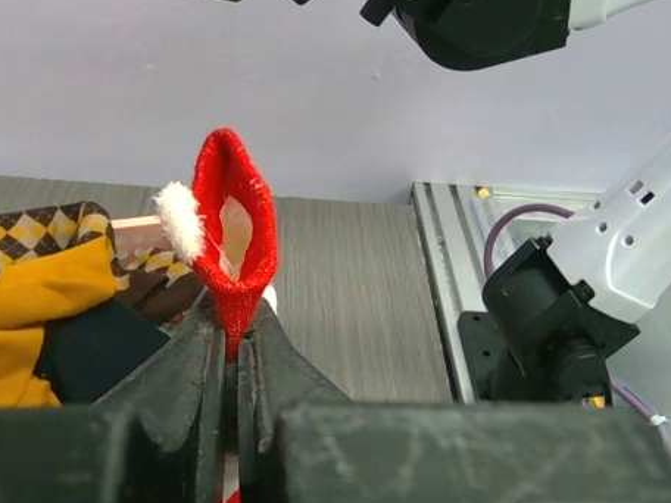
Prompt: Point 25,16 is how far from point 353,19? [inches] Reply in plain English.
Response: Around 13.1 in.

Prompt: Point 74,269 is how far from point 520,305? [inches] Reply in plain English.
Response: Around 11.7 in.

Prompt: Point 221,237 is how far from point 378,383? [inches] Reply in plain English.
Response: Around 16.6 in.

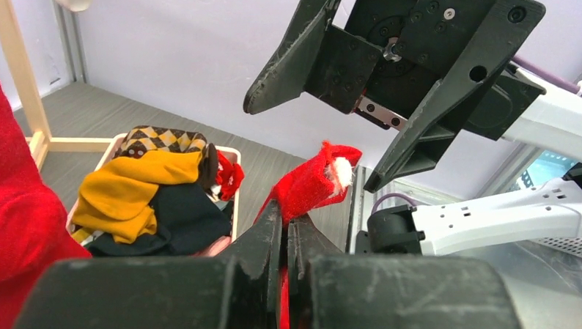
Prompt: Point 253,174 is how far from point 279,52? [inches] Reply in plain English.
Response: Around 19.4 in.

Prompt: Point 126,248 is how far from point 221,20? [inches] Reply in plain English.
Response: Around 18.7 in.

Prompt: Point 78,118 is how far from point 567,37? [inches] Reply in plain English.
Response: Around 36.6 in.

